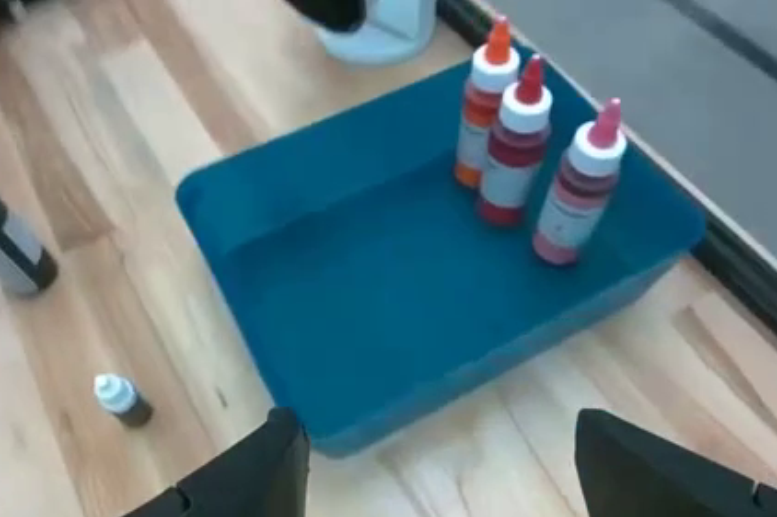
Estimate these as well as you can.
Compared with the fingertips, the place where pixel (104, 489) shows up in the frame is lower.
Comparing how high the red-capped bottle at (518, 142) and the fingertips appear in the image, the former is higher.
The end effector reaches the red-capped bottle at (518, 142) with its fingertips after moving 64 millimeters right, 36 millimeters up and 258 millimeters forward.
